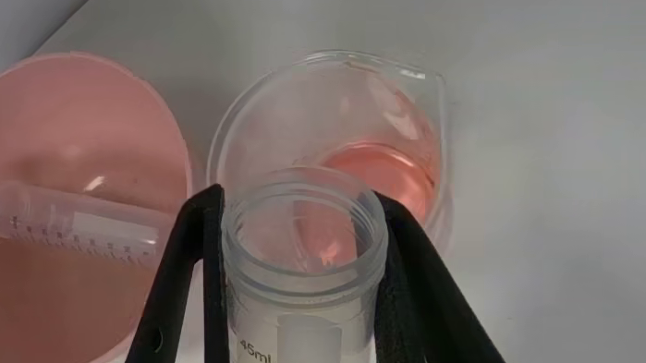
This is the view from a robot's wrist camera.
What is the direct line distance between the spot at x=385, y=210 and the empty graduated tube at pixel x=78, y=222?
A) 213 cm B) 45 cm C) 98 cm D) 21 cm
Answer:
D)
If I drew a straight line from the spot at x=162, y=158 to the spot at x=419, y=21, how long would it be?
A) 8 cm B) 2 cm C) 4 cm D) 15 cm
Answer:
D)
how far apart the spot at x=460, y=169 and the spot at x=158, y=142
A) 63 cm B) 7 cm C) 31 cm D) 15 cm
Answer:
D)
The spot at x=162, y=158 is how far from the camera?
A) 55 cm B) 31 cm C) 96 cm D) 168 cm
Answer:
B)
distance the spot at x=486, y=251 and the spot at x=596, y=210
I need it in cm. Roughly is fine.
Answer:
5 cm
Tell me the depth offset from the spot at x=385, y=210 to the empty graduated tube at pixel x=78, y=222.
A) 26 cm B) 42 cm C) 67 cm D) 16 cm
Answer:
D)
